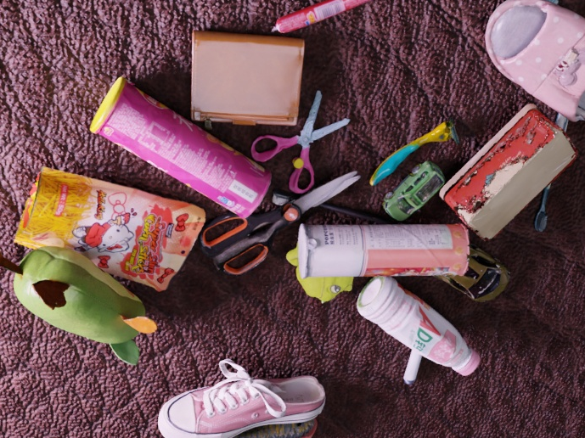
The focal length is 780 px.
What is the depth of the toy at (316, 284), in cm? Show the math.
Edge pixels: (286, 254), (351, 289)
True size parallel to the image plane ≈ 10.2 cm
Size in the image = √((351 - 286)² + (289 - 254)²) = 74 px
Depth = focal length · true size / size in the image = 780 · 10.2 / 74 = 107.5 cm
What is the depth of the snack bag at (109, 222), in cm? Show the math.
Edge pixels: (27, 198), (189, 252)
True size parallel to the image plane ≈ 21.1 cm
Size in the image = √((189 - 27)² + (252 - 198)²) = 171 px
Depth = focal length · true size / size in the image = 780 · 21.1 / 171 = 96.2 cm
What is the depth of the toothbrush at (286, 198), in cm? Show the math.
Edge pixels: (271, 199), (391, 221)
True size parallel to the image plane ≈ 16.2 cm
Size in the image = √((391 - 271)² + (221 - 199)²) = 122 px
Depth = focal length · true size / size in the image = 780 · 16.2 / 122 = 103.6 cm
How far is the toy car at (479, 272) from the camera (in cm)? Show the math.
Edge pixels: (437, 276), (509, 280)
True size parallel to the image plane ≈ 10.2 cm
Size in the image = √((509 - 437)² + (280 - 276)²) = 72 px
Depth = focal length · true size / size in the image = 780 · 10.2 / 72 = 110.5 cm
